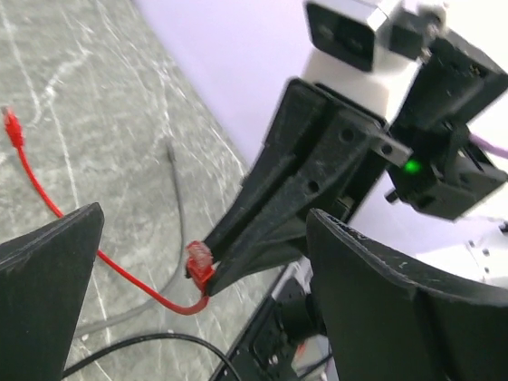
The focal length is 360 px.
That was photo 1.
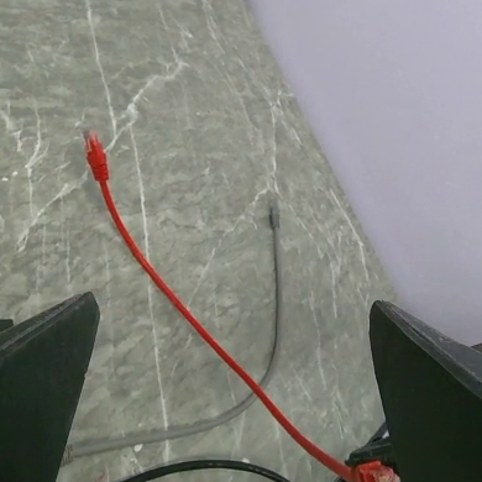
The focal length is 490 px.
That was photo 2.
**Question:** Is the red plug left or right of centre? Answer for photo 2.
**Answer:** Left.

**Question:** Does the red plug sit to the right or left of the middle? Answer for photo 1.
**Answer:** Left.

